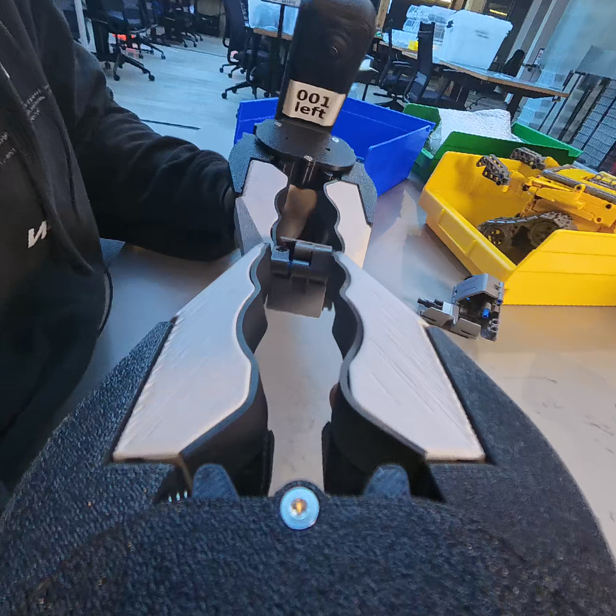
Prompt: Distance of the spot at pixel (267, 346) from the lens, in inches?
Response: 11.2 in

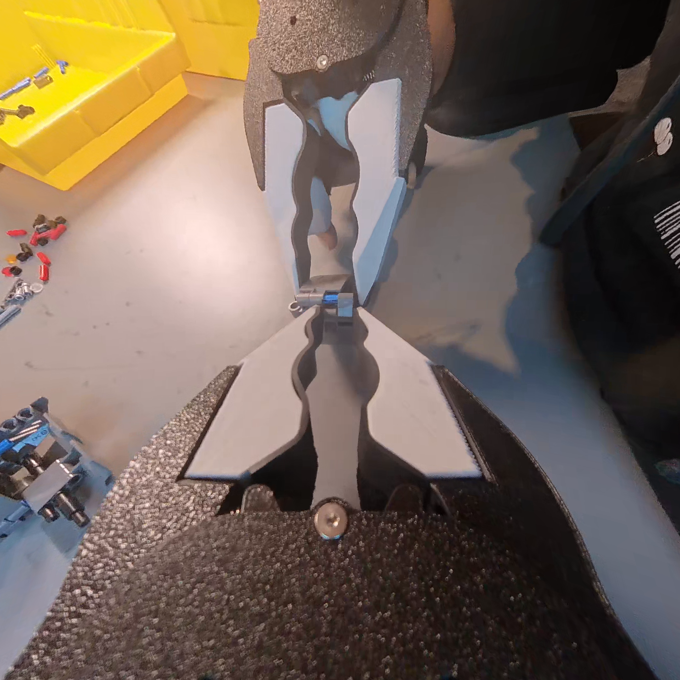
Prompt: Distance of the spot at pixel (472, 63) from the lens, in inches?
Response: 8.7 in

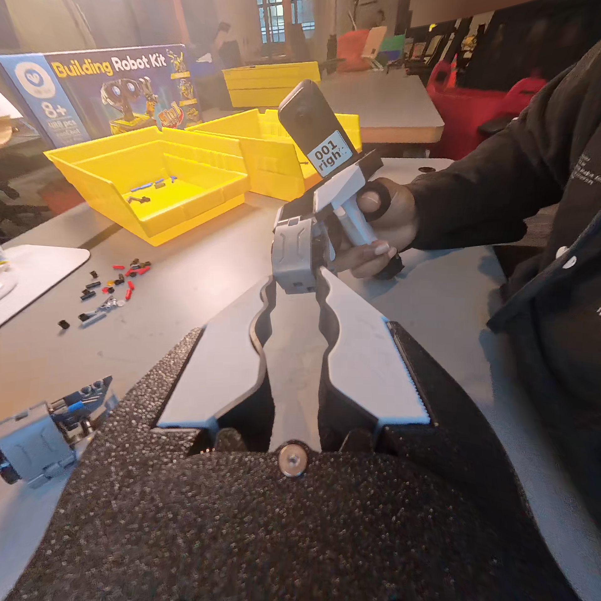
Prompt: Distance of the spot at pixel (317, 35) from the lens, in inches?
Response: 146.0 in

